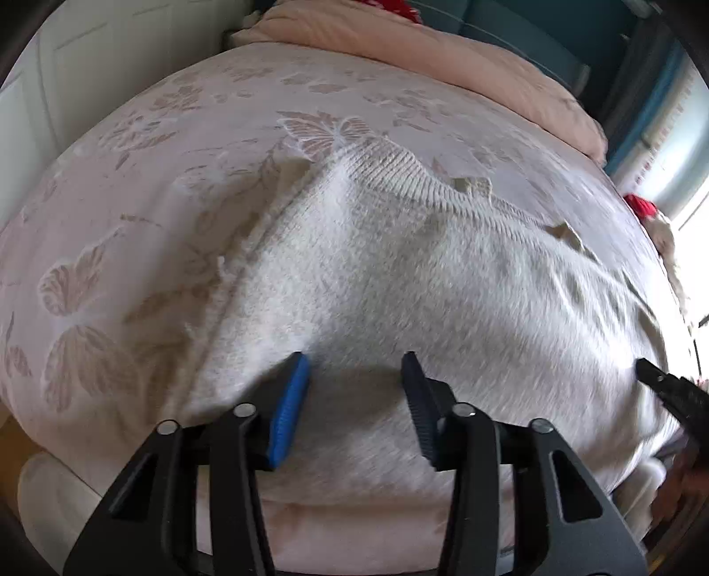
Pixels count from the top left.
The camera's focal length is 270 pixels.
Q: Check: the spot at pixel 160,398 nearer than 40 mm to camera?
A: No
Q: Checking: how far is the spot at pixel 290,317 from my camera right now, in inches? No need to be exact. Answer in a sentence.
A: In camera coordinates, the spot at pixel 290,317 has a depth of 5 in.
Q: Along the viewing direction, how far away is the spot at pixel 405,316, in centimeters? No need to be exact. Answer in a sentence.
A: The camera is separated from the spot at pixel 405,316 by 14 cm.
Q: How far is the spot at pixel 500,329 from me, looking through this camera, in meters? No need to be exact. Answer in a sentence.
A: The spot at pixel 500,329 has a depth from the camera of 0.14 m.
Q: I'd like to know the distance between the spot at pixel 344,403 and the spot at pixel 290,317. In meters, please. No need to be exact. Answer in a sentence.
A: The actual distance between the spot at pixel 344,403 and the spot at pixel 290,317 is close to 0.05 m.
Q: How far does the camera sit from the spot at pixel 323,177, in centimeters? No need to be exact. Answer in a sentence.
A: The camera sees the spot at pixel 323,177 at a depth of 16 cm.
